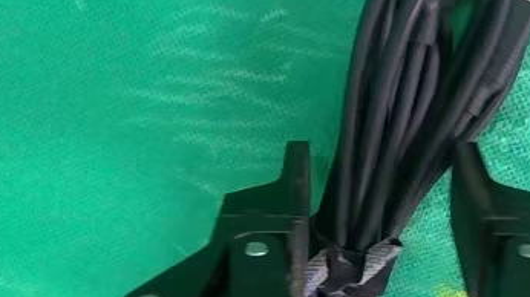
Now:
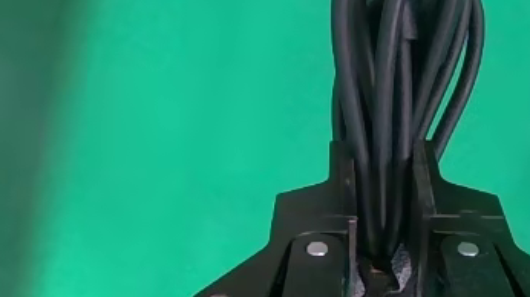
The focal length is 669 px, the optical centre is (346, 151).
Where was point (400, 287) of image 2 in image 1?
moved
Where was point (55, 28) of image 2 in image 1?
out of view
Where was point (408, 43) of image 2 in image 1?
moved
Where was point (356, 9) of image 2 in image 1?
moved
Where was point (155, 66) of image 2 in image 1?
out of view
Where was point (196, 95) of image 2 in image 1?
out of view
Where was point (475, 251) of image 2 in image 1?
on the gripper
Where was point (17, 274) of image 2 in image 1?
out of view
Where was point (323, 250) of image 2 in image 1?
on the gripper
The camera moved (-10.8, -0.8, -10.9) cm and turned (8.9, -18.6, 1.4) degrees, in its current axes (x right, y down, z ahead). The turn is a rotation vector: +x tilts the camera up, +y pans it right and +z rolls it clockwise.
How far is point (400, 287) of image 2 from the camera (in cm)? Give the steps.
Match in image 1: it moved, so can't triangulate
Depth ≈ 15.4 cm
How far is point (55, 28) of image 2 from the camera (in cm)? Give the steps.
Match in image 1: out of view, so can't triangulate
Depth ≈ 39.8 cm
